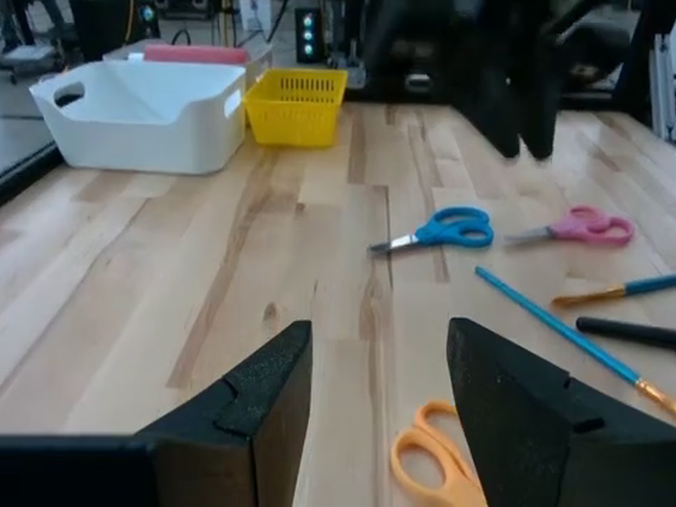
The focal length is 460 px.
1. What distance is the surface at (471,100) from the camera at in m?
Roughly 0.30 m
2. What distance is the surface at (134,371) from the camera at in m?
Roughly 0.27 m
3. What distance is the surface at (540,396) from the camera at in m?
Roughly 0.07 m
